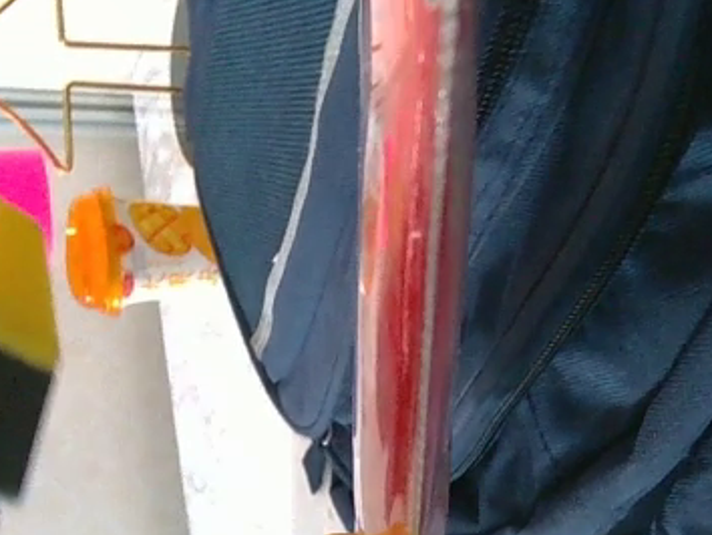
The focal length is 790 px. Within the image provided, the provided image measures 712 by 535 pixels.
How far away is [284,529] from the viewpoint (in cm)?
56.6

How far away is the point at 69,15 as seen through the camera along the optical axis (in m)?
0.774

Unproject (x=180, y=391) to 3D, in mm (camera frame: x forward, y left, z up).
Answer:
(799, 176, -124)

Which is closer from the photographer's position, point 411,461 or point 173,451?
point 411,461

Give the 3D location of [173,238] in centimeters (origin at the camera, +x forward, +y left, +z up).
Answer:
(60.0, 13.6, 2.2)

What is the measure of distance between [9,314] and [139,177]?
802mm

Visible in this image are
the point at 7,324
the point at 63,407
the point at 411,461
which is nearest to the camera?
the point at 411,461

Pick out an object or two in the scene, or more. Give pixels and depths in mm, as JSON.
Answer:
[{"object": "flat red packet", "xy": [405, 200], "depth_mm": 69}, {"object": "student bag", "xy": [710, 99], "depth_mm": 128}]

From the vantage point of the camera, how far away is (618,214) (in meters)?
0.136

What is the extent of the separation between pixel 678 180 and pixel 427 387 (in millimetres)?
84

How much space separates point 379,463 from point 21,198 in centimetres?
47.3

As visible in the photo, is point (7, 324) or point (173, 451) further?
point (173, 451)

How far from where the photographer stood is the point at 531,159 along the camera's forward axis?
0.447ft

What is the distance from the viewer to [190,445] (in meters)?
0.781

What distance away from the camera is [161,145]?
0.806m

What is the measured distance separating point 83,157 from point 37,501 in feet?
1.270

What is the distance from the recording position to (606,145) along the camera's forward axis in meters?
0.131

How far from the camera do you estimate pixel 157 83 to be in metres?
0.805
